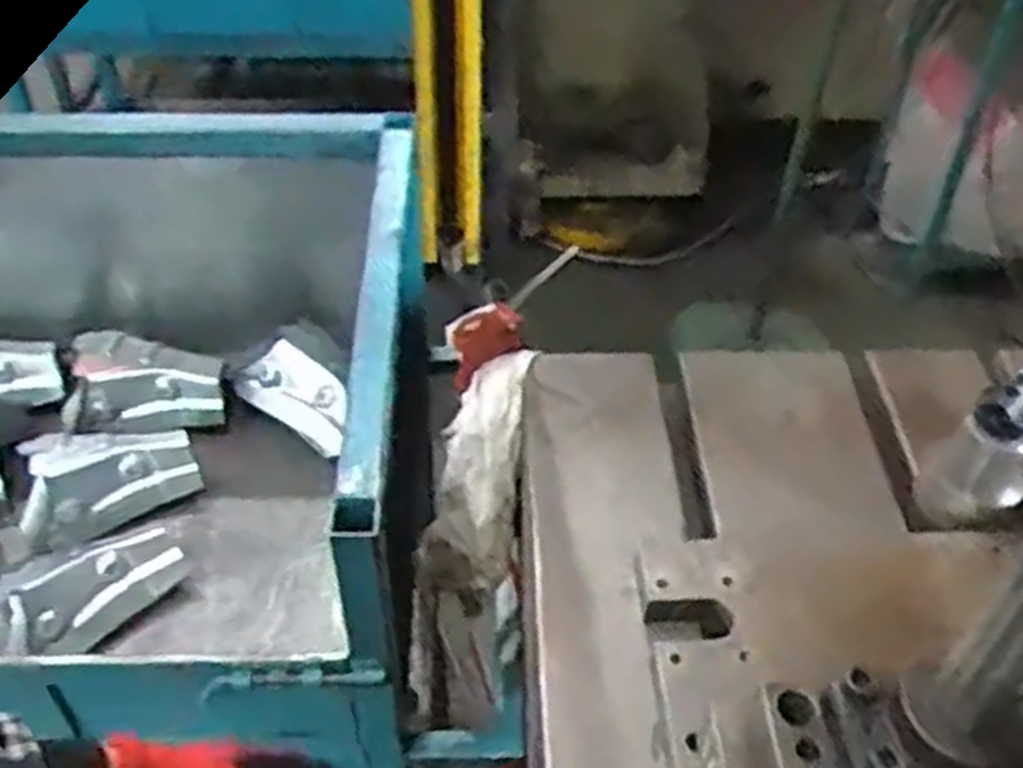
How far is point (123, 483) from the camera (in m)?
1.248
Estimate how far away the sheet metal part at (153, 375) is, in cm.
139.4
